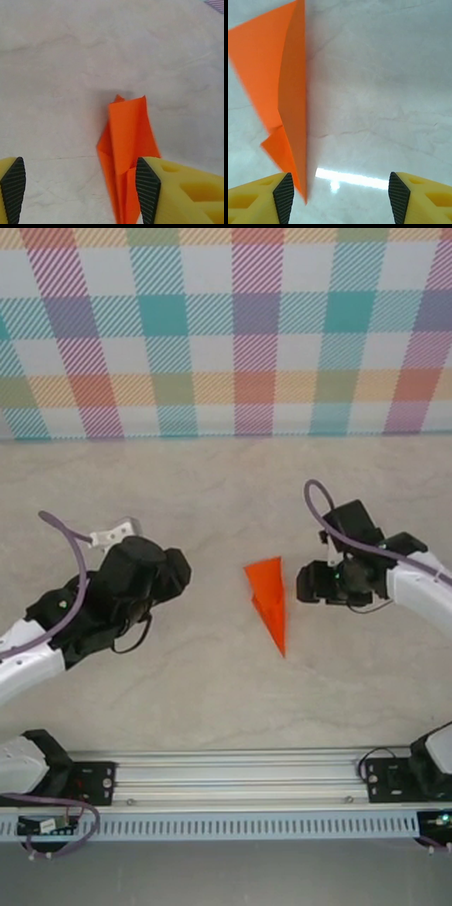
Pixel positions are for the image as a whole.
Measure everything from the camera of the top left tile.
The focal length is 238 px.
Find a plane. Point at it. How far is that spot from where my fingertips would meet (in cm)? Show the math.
Where the fingertips would meet: at (80, 169), depth ≈ 9.3 cm
Plane: at (128, 136), depth ≈ 33.1 cm
Ahead = object depth − fingertip depth = 33.1 − 9.3 = 23.8 cm
Right of the fingertips ≈ 6.9 cm
Down from the fingertips ≈ 4.4 cm
Straight-line distance = √(ahead² + right² + down²) = √(23.8² + 6.9² + 4.4²) = 25.2 cm
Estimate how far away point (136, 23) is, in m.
0.454
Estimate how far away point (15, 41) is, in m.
0.318
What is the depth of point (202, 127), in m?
0.464
